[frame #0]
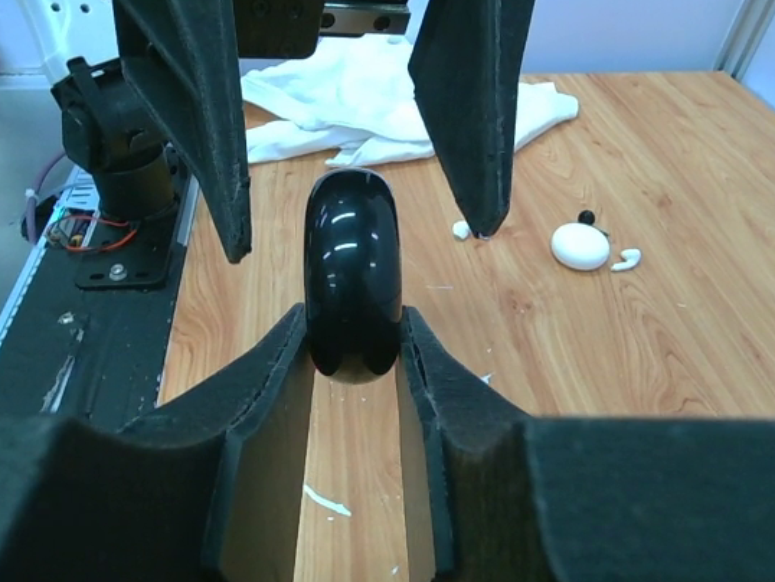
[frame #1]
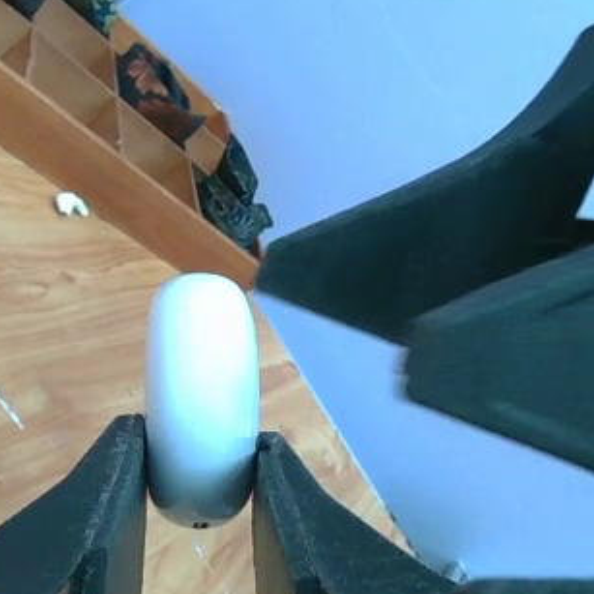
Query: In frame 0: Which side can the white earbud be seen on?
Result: right
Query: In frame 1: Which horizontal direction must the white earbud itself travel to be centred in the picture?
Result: right
